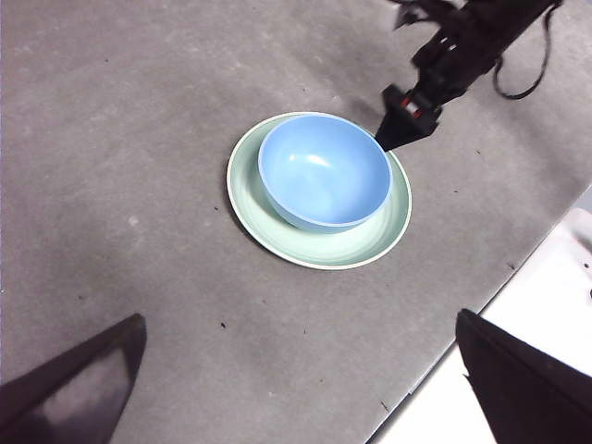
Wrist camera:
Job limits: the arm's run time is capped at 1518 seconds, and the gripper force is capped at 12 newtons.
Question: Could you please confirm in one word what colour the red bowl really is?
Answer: Blue

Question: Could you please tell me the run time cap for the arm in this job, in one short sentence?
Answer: The arm's run time is capped at 1518 seconds.

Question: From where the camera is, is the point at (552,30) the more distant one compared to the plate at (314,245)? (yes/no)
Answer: Yes.

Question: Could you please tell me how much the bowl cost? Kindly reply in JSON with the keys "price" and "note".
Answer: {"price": null, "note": "The price can't be told from the photo."}

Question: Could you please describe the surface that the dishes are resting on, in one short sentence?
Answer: They are resting on a dull grey-brown surface with small dark specks.

